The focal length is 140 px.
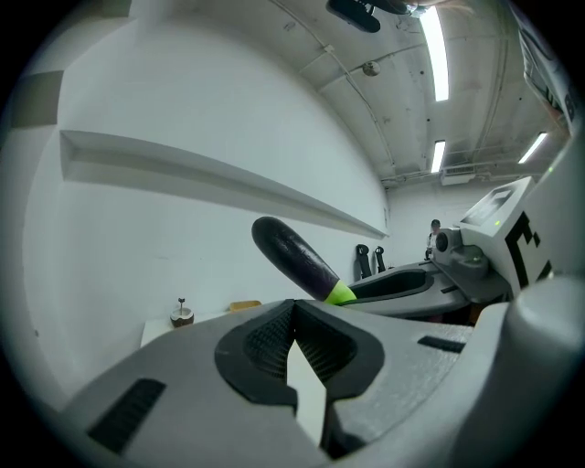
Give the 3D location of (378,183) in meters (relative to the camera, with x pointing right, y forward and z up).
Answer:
(2.287, 3.236, 1.328)

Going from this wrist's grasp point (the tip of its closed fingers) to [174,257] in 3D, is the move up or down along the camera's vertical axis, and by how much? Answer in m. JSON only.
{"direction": "down", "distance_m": 0.059}

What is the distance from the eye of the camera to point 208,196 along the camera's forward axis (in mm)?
645

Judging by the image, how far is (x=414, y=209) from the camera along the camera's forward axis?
3367 mm

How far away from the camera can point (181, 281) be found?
1.712ft

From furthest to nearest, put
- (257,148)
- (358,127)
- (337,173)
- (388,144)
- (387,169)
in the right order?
(387,169), (388,144), (358,127), (337,173), (257,148)

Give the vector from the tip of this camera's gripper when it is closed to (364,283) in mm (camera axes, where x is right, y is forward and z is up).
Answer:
(66, 21, 0)

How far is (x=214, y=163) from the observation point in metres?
0.555

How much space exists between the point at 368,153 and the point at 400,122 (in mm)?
907

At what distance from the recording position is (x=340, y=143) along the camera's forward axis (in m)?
1.598

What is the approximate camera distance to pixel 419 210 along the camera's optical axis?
326.6cm

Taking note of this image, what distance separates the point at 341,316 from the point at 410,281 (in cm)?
9.5

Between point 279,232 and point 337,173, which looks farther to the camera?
point 337,173

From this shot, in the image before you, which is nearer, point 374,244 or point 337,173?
point 337,173

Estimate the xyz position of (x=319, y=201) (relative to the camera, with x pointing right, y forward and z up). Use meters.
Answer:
(0.215, 1.108, 0.258)

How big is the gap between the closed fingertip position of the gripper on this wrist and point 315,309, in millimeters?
24

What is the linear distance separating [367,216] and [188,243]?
2.297m

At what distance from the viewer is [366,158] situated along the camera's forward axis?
101.87 inches

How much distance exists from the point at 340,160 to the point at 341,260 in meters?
1.219

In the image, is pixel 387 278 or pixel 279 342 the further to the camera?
pixel 387 278

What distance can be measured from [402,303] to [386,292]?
5.3 cm

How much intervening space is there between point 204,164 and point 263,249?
67.1 cm

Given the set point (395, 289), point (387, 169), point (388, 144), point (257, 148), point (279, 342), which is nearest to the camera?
point (279, 342)

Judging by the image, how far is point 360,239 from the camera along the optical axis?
214.6cm

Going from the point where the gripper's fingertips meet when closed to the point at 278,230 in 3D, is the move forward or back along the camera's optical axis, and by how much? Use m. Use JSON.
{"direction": "forward", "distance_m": 0.029}

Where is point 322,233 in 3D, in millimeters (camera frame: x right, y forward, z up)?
(287, 1347, -7)

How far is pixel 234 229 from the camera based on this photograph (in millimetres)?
736
